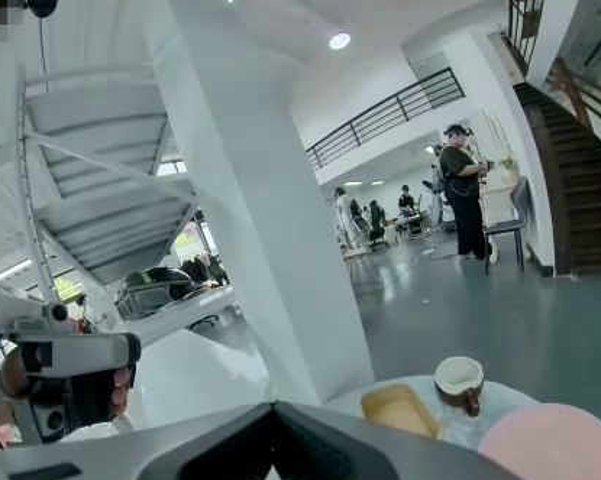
So which is further, the spot at (429, 365) or the spot at (280, 301)? the spot at (429, 365)
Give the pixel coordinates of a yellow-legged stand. not in frame
Please verify whether the lens is less than 11 m from the spot at (410, 130). (yes/no) yes
